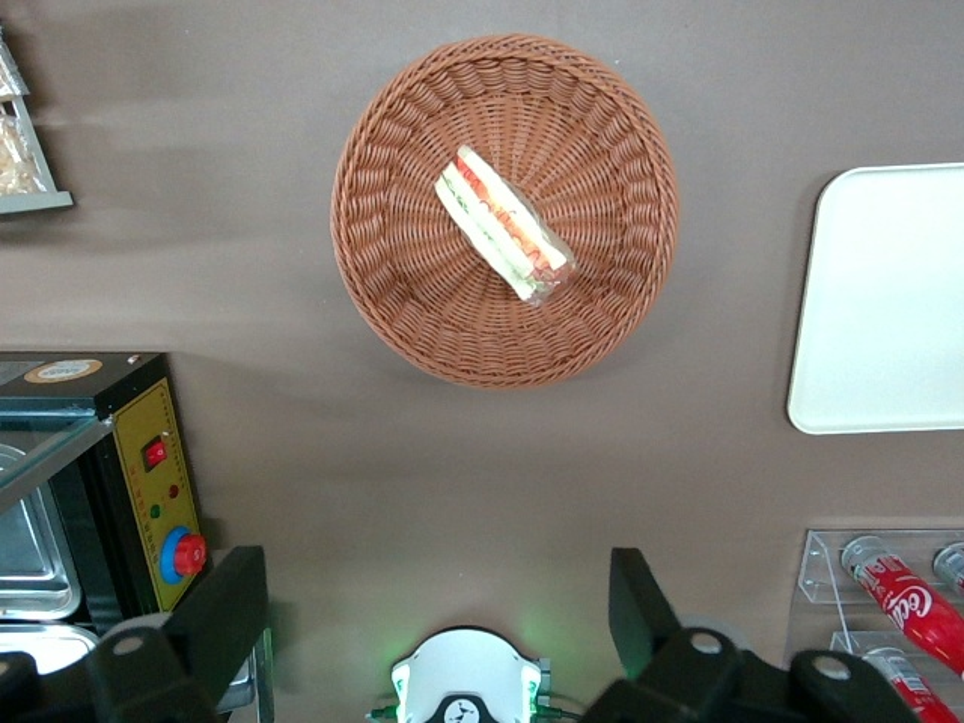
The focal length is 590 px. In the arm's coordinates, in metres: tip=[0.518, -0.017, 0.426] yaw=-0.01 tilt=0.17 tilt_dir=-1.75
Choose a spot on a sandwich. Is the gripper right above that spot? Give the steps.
Sandwich: at (500, 226)
Spot straight below the gripper: (482, 281)
Gap right in the image ≈ 0.017 m
Gap up in the image ≈ 0.060 m
Image right, in the arm's axes = (cos(yaw), sin(yaw)) = (cos(-0.01), sin(-0.01)) = (1.000, -0.010)
Image up, in the arm's axes = (-sin(yaw), cos(yaw)) = (0.010, 1.000)
Move = gap right × image right + gap up × image up = 0.017 × (1.000, -0.010) + 0.060 × (0.010, 1.000) = (0.018, 0.060) m
New position = tip + move = (0.518, -0.017) + (0.018, 0.060) = (0.536, 0.043) m
Length of the move = √(0.018² + 0.060²) = 0.063 m
Lined up (within 0.02 m)? 0.063 ≥ 0.02, so no
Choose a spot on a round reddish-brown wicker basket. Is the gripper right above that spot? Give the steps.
Round reddish-brown wicker basket: at (408, 302)
Spot straight below the gripper: (482, 281)
Gap right in the image ≈ -0.071 m
Gap up in the image ≈ -0.019 m
Image right, in the arm's axes = (cos(yaw), sin(yaw)) = (cos(-0.01), sin(-0.01)) = (1.000, -0.010)
Image up, in the arm's axes = (-sin(yaw), cos(yaw)) = (0.010, 1.000)
Move = gap right × image right + gap up × image up = -0.071 × (1.000, -0.010) + (-0.019) × (0.010, 1.000) = (-0.071, -0.018) m
New position = tip + move = (0.518, -0.017) + (-0.071, -0.018) = (0.447, -0.035) m
Length of the move = √((-0.071)² + (-0.018)²) = 0.073 m
Lined up (within 0.02 m)? 0.073 ≥ 0.02, so no
